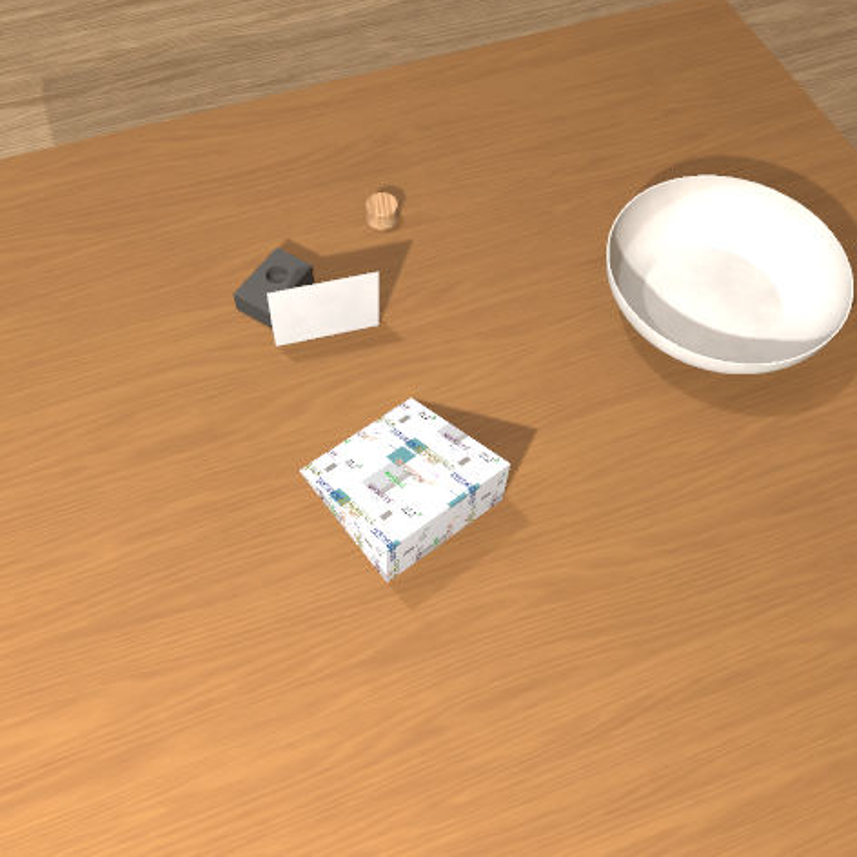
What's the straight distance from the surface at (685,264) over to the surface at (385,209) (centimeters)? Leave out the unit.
28.6
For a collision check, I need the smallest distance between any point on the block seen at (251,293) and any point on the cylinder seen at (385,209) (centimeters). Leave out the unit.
8.5
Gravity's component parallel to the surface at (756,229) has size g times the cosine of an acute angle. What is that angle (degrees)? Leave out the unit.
49
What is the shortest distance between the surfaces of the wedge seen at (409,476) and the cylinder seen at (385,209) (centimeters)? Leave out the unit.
19.1
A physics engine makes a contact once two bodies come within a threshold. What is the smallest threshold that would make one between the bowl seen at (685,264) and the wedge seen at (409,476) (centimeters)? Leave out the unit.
17.7
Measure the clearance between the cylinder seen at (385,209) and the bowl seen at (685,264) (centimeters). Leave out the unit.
20.1
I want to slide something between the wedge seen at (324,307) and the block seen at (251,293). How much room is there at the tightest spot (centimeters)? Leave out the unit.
0.6
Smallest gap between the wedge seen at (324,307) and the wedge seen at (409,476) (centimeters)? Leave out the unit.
8.1
